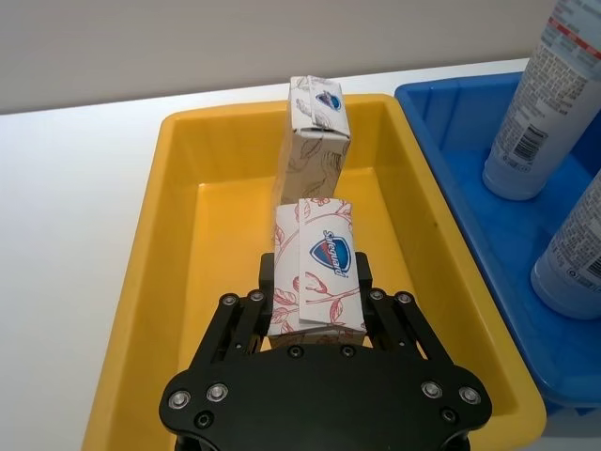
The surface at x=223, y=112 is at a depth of 27.9 cm.
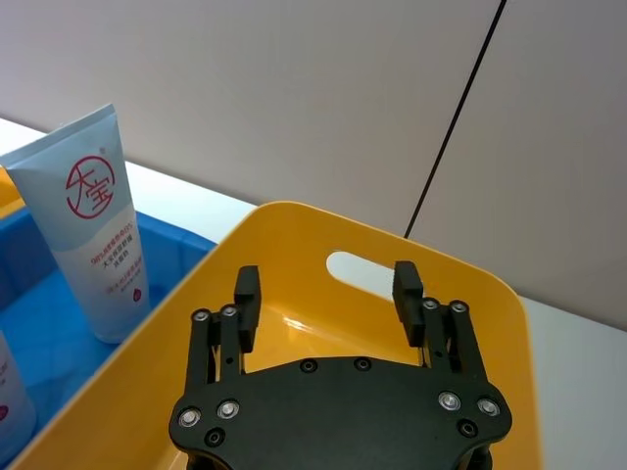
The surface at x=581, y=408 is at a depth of 30.3 cm.
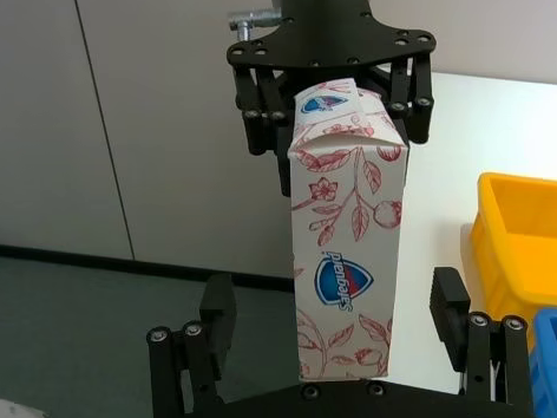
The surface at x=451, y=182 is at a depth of 56.9 cm.
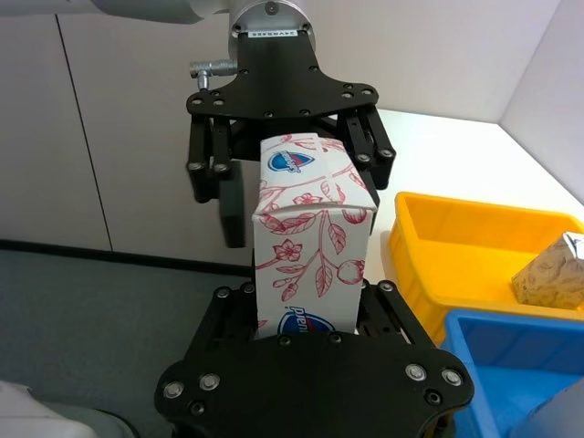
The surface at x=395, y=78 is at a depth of 84.2 cm.
